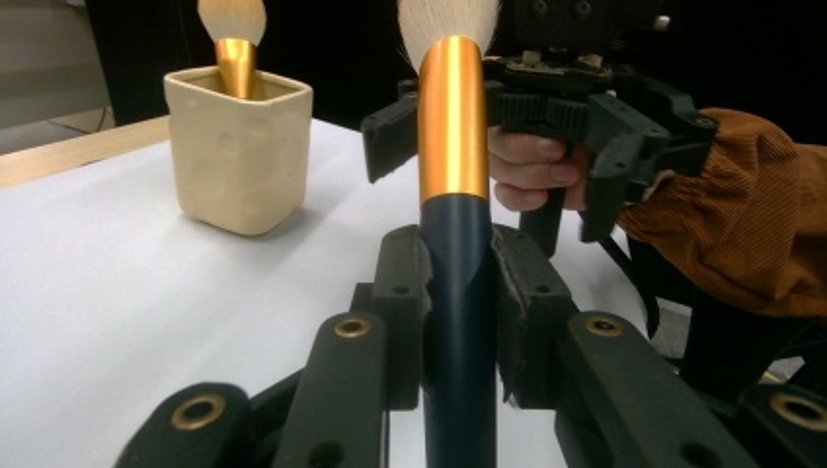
### Once the photo is flipped left to right, which side of the frame holds the cup at (238, 139), left or right?
right

### Suppose someone rolled the cup at (238, 139) directly at the copper ferrule at (451, 92). Would it head toward the left or right of the photo?
right

### Held up at the same distance, which would hide a smaller area of the wall behind it, the cup at (238, 139) or the copper ferrule at (451, 92)?
the copper ferrule

### Moving at the same steady speed straight from the camera, which could the gripper reach last, the cup at (238, 139) or the copper ferrule at (451, 92)?
the cup

### To put a marker next to the copper ferrule at (451, 92) on the side farthest from the makeup brush at (233, 18), should it go on the left or right of the copper ferrule at (451, 92) in the photo?
right

### First claim: the copper ferrule at (451, 92) is nearer the camera than the makeup brush at (233, 18). Second claim: the makeup brush at (233, 18) is nearer the camera than the copper ferrule at (451, 92). Which is false, the second claim or the first claim?
the second claim

